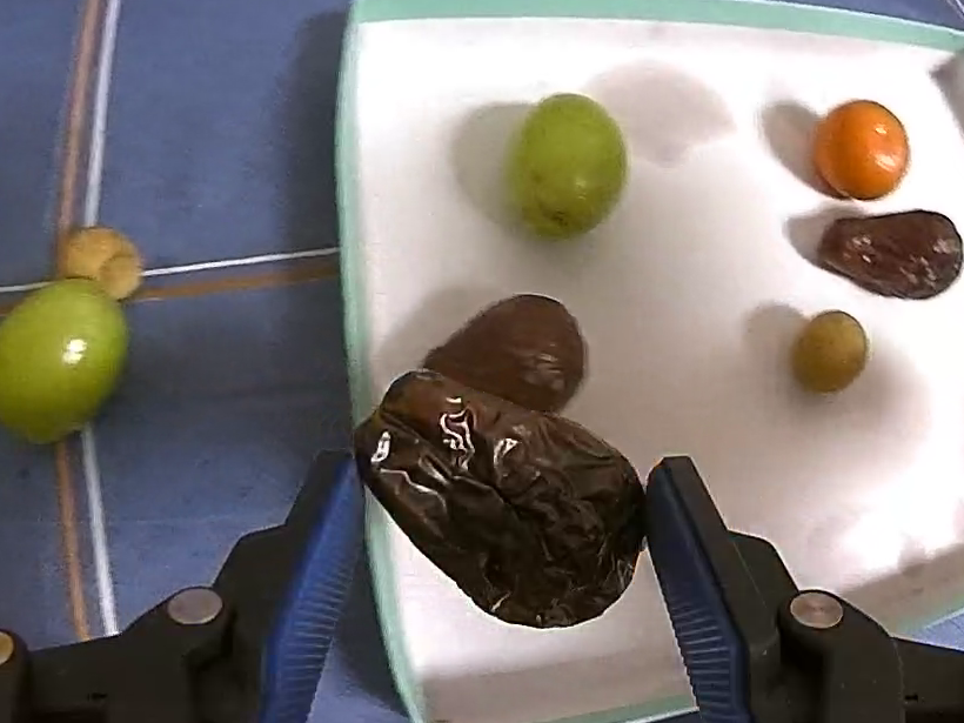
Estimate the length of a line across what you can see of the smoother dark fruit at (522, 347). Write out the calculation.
Actual span ≈ 3.5 cm
Edge pixels: (464, 324), (586, 372)
Span in the image = √((586 − 464)² + (372 − 324)²) = 131 px
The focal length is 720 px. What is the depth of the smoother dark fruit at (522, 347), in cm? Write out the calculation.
Depth = focal length × actual span / span in the image = 720 × 3.5 / 131 = 19.2 cm
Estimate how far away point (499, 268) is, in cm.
22.7
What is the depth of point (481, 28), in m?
0.252
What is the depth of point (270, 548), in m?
0.086
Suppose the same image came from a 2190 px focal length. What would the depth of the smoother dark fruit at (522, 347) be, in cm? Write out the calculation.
Depth = focal length × actual span / span in the image = 2190 × 3.5 / 131 = 58.5 cm
